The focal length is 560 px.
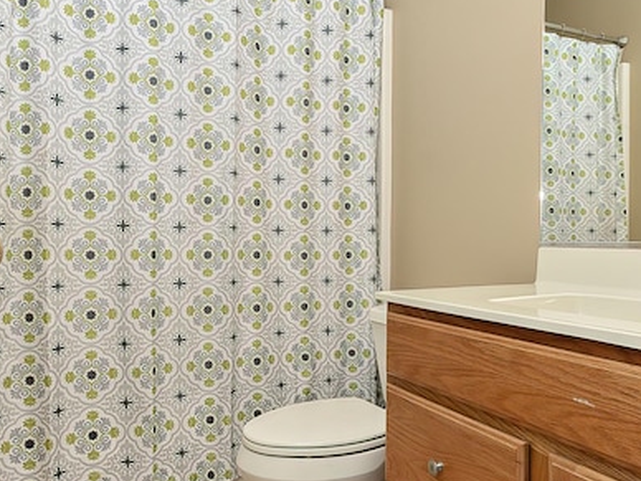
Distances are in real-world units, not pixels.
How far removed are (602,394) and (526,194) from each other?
0.90 m

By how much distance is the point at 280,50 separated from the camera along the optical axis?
2049mm

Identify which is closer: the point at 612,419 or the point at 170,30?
the point at 612,419

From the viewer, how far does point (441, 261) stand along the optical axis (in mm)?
1928

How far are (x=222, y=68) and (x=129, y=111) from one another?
35 cm

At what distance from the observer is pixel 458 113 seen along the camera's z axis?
1.84m

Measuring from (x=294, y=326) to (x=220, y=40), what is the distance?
40.9 inches

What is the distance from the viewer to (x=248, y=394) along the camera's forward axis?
2006mm

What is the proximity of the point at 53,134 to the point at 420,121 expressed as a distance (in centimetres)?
121

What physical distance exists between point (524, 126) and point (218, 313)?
1146 mm

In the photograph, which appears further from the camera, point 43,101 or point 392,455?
point 43,101

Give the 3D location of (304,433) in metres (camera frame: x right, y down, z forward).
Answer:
(-0.04, 0.54, 1.57)

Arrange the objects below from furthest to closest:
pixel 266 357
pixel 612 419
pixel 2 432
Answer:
pixel 266 357 > pixel 2 432 > pixel 612 419

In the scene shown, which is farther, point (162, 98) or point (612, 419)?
point (162, 98)

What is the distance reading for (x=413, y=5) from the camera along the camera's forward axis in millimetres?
2064

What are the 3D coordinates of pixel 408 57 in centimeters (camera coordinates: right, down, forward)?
(33, -68, 211)

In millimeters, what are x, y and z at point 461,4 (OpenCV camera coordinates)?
(449, -752, 1810)

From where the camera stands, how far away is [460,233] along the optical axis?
1833 mm

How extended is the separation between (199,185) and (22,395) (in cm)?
84

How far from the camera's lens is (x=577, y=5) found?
1.47 meters

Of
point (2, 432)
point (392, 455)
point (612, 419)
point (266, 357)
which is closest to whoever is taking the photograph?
point (612, 419)

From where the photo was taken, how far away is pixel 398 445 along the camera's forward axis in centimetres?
123

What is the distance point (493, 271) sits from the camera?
1.71 meters
